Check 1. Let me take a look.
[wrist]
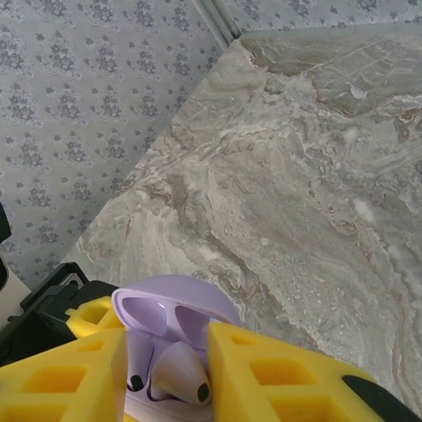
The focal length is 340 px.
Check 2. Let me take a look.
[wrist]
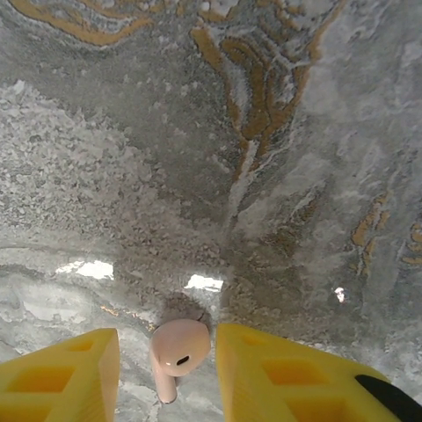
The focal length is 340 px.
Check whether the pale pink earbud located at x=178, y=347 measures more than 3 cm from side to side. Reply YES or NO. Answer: NO
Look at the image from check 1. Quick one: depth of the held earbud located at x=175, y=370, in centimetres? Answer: Around 8.8 cm
